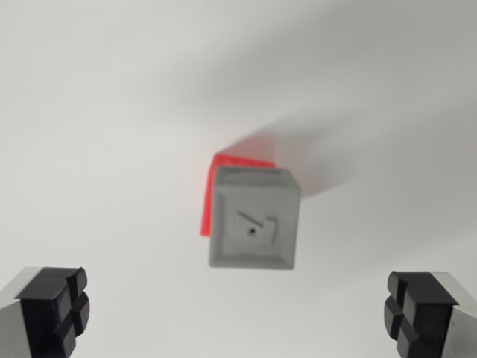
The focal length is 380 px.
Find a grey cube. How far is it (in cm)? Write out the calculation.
Pixel: (253, 218)
Edges: (212, 215), (297, 220)
Span in pixels = sqrt((297 - 212)**2 + (220 - 215)**2) = 85 px
Real span ~ 5.1 cm
Depth = focal length * real span / span in pixels = 380 * 5.1 / 85 = 22.8 cm
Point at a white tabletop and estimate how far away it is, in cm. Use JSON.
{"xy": [97, 112], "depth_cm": 31.6}
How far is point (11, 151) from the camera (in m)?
0.327
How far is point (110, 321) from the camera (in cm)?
37.5
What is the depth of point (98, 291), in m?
0.365
